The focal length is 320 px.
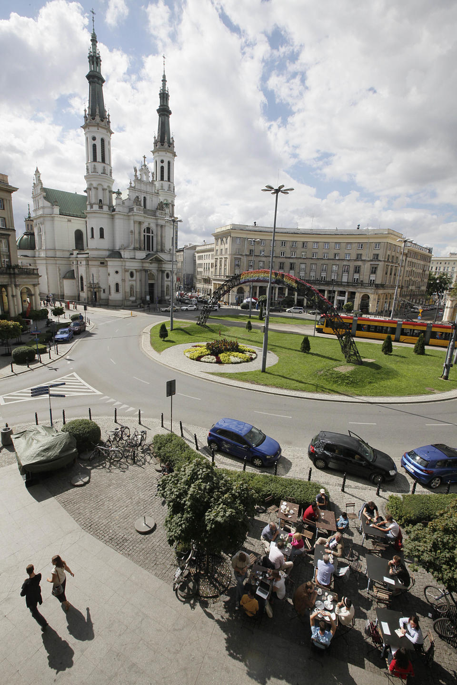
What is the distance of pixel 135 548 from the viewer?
8883 millimetres

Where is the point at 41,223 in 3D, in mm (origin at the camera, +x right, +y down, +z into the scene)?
(-44033, -27991, 75062)

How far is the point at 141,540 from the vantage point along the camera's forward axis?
362 inches

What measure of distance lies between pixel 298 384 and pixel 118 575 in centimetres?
1759

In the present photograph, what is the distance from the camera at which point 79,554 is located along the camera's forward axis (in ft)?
28.2

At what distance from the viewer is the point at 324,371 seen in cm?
2505

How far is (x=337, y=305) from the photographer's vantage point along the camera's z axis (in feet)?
256

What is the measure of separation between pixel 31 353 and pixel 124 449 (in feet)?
61.4

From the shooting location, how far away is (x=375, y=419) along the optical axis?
1827 cm

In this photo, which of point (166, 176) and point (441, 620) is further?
point (166, 176)

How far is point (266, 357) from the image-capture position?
2734 centimetres

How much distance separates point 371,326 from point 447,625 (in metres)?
40.7

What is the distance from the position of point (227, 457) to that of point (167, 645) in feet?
25.4

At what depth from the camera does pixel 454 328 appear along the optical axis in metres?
27.2

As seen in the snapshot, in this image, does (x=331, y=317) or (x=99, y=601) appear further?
(x=331, y=317)

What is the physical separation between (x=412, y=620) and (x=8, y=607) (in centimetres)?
871

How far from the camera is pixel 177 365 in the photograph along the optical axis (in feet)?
91.0

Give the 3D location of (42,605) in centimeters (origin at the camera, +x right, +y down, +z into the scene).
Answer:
(-426, 604, 730)

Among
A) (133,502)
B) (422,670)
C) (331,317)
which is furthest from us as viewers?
(331,317)

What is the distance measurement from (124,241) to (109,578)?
71366 mm

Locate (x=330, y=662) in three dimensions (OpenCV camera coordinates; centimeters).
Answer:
(204, 642, 638)

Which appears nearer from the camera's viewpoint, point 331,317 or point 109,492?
point 109,492

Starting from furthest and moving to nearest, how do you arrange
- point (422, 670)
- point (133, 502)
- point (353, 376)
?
1. point (353, 376)
2. point (133, 502)
3. point (422, 670)
